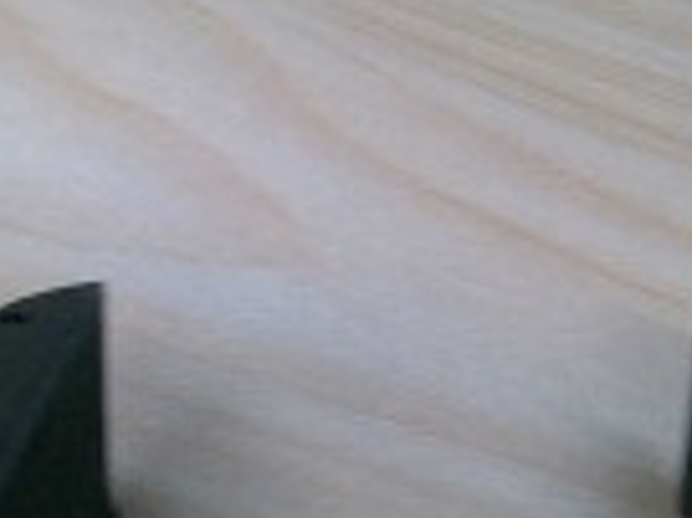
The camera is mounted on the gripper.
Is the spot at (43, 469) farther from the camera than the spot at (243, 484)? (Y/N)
N
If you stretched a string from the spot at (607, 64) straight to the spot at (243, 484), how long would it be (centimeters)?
7.0
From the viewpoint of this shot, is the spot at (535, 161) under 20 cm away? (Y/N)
Y
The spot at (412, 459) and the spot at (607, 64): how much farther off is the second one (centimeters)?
2.9
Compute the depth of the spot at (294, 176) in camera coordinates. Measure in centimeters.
12.9
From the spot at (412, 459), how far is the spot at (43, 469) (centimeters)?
4.7
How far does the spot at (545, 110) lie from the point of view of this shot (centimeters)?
13.5
